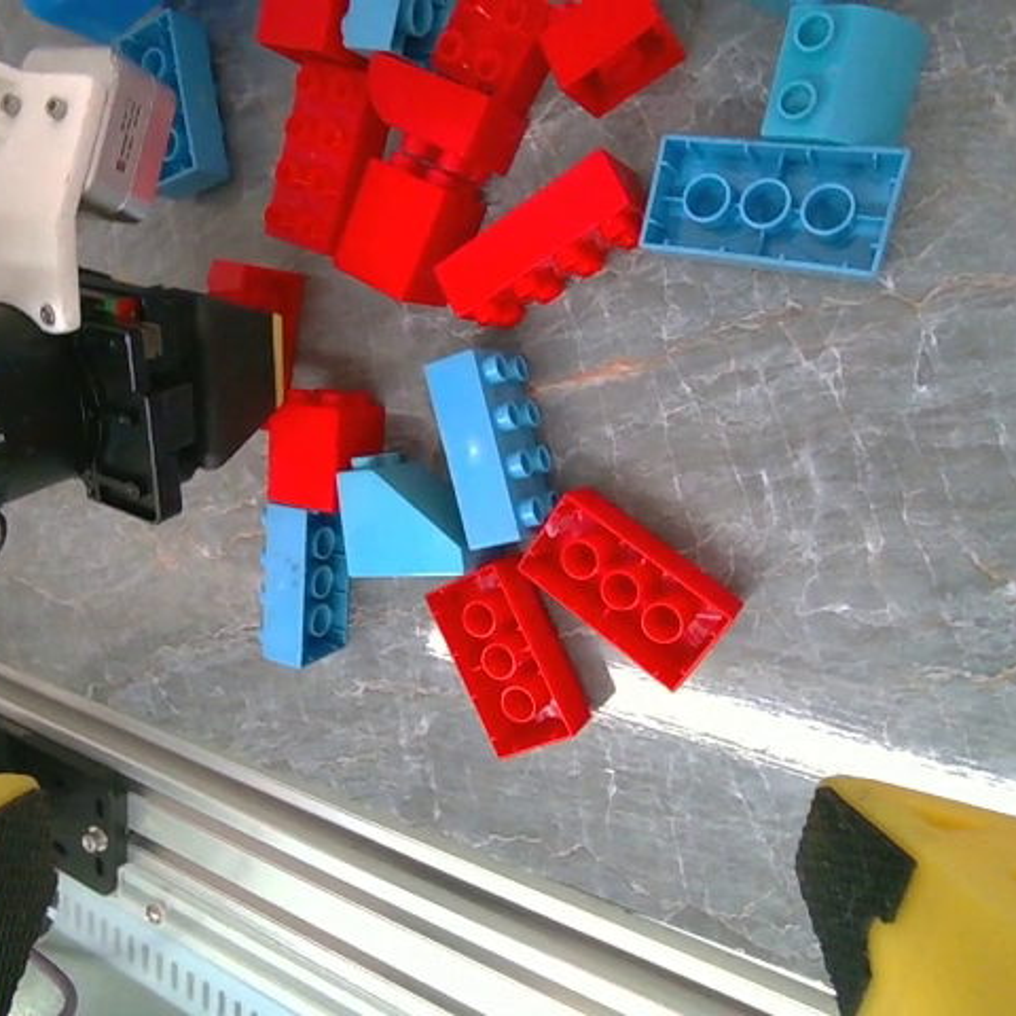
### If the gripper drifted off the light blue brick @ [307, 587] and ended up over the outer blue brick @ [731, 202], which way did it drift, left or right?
Right

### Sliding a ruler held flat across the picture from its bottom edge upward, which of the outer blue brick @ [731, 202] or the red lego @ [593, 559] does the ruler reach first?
The red lego

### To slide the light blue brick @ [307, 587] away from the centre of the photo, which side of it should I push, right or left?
Right

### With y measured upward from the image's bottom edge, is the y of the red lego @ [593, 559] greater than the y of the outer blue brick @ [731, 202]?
No

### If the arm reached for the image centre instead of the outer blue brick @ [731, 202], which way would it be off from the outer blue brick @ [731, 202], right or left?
Left

